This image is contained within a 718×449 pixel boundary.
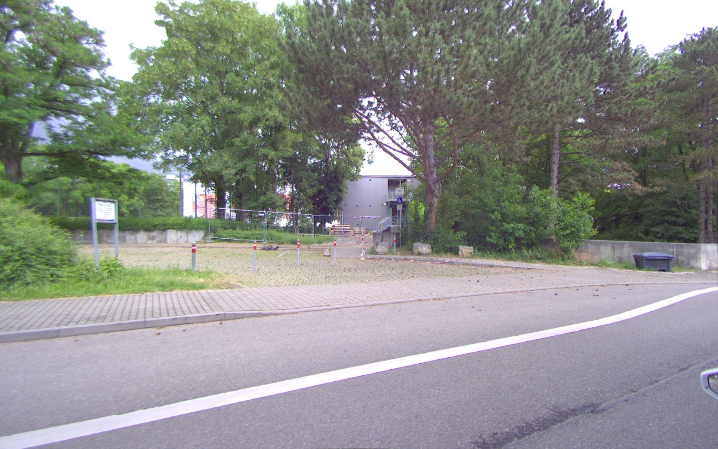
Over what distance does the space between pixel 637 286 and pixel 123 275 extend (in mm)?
13448

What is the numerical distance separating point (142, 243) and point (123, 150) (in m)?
4.84

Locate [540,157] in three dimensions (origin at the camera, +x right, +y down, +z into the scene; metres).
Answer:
(16.19, -6.08, 33.42)

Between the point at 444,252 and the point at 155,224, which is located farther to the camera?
the point at 155,224

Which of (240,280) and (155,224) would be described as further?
(155,224)

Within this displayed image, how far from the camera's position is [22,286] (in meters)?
7.12

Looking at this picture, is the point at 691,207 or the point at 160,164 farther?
the point at 691,207

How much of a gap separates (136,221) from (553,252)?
22939 millimetres

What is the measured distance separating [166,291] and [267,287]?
81.5 inches

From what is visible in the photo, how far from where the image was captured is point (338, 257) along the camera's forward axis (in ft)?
49.5

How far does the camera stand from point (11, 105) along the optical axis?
1530cm

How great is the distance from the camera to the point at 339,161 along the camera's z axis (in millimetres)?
40036

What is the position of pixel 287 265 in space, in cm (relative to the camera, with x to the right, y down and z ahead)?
(-256, 125, 1264)

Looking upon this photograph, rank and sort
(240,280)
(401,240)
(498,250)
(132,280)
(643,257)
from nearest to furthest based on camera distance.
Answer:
1. (132,280)
2. (240,280)
3. (643,257)
4. (498,250)
5. (401,240)

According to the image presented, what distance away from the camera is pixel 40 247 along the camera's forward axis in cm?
791

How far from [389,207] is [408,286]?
132ft

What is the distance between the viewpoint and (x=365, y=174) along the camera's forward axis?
49.9m

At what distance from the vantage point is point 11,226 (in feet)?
25.8

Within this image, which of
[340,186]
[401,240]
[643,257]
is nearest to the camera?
[643,257]

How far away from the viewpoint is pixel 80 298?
22.4ft

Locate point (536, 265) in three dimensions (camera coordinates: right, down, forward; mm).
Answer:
(6807, 1425, 14335)

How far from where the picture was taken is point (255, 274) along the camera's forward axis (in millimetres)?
10447

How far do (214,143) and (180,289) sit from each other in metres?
20.8
